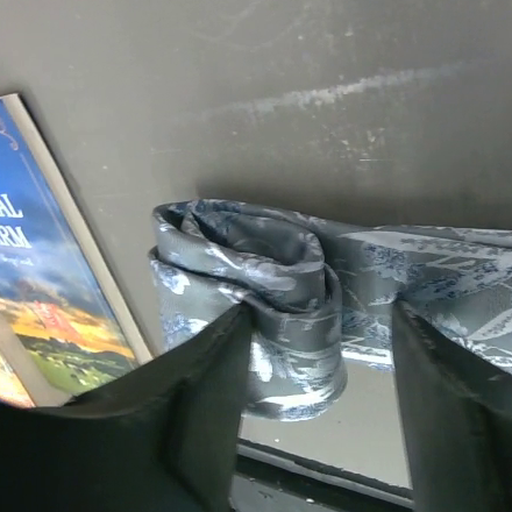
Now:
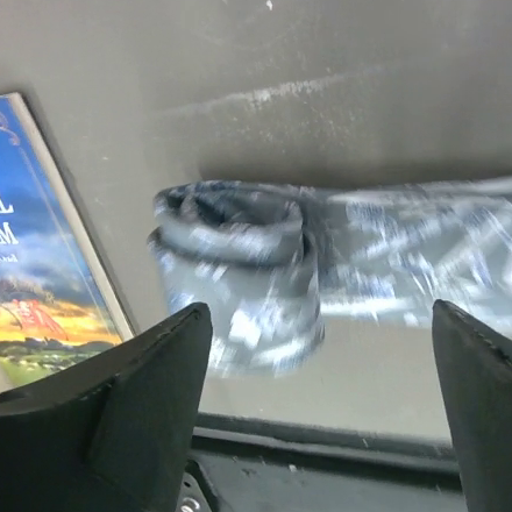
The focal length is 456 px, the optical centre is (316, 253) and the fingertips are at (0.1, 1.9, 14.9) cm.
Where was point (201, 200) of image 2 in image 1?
[202, 221]
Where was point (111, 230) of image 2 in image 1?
[117, 242]
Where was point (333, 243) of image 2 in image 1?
[348, 287]
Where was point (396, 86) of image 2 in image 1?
[427, 101]
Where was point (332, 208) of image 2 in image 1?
[345, 247]
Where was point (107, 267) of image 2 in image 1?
[118, 279]
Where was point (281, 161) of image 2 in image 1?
[286, 184]
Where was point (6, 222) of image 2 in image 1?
[18, 226]
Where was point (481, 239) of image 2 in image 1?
out of view
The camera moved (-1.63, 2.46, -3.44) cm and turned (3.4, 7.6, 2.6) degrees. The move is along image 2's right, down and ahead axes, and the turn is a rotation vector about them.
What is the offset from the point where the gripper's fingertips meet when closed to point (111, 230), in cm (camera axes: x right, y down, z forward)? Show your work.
Match in image 1: (117, 242)
Lens distortion: small
Without the rotation = (117, 242) rotated by (-3.4, -7.6, -2.6) degrees = (40, 280)
Parallax in x = 40 - 111 = -71 px
Pixels from centre = 40 - 316 = -276 px
Depth = (focal length · move right - pixels from centre · move ahead) / parallax = (456 · (-1.63) - (-276) · (-3.44)) / (-71) = (-743.28 - 949.44) / (-71) = -1692.72 / (-71) = 23.8 cm
Right of the camera = (x - centre x) · depth / focal length = (111 - 316) · 23.8 / 456 = -10.7 cm
Down from the camera = (y - centre y) · depth / focal length = (230 - 253) · 23.8 / 456 = -1.2 cm
From the fingertips = (right, down, depth) - fingertips = (-10.7, -1.2, 23.8) - (0.1, 1.9, 14.9) = (-10.8, -3.1, 8.9) cm
Between the fingers? no
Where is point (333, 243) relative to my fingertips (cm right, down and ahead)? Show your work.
Match in image 1: (348, 287)
Lens distortion: small
Without the rotation = (348, 287) rotated by (-3.4, -7.6, -2.6) degrees = (290, 314)
Parallax in y = 314 - 243 = 71 px
Pixels from centre = 314 - 253 = 61 px
Depth = (focal length · move down - pixels from centre · move ahead) / parallax = (456 · 2.46 - 61 · (-3.44)) / 71 = (1121.76 - (-209.84)) / 71 = 1331.6 / 71 = 18.8 cm
Right of the camera = (x - centre x) · depth / focal length = (333 - 316) · 18.8 / 456 = 0.7 cm
Down from the camera = (y - centre y) · depth / focal length = (243 - 253) · 18.8 / 456 = -0.4 cm
From the fingertips = (right, down, depth) - fingertips = (0.7, -0.4, 18.8) - (0.1, 1.9, 14.9) = (0.6, -2.3, 3.9) cm
Between the fingers? no
